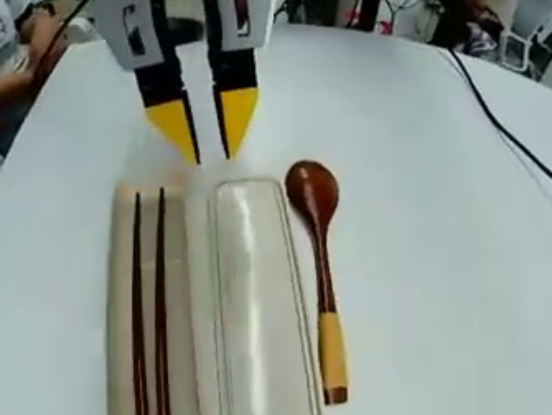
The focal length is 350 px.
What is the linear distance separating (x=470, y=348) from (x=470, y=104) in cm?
34.3

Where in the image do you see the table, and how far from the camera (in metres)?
(468, 310), 0.221 metres

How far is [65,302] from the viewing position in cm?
19.1

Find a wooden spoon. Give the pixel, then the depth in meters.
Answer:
[320, 277], 0.221 meters

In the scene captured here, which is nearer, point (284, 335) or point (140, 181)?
point (284, 335)

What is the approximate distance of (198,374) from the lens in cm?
17.5

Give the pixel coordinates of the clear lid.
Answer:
[262,351]

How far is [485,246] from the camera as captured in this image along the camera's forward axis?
10.25 inches

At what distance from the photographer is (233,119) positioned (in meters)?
0.190

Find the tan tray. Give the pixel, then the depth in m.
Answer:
[122,326], 0.186 m

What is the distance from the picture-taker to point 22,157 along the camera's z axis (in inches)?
10.78

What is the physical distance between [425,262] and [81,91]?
0.392m

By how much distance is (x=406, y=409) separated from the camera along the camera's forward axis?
0.174 meters

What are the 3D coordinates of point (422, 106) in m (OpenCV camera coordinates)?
(0.175, -0.127, 0.378)

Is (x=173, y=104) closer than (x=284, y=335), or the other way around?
(x=173, y=104)

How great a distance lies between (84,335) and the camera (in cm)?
18.0

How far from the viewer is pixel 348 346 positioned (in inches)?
7.72

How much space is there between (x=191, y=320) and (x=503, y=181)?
34.0 centimetres

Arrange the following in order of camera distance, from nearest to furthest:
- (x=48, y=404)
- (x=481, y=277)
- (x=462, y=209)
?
1. (x=48, y=404)
2. (x=481, y=277)
3. (x=462, y=209)

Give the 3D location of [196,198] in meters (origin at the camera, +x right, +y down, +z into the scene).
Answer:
(-0.058, -0.008, 0.254)

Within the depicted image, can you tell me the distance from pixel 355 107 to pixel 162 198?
0.724 feet

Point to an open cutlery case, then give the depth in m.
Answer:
(205,351), 0.185 m
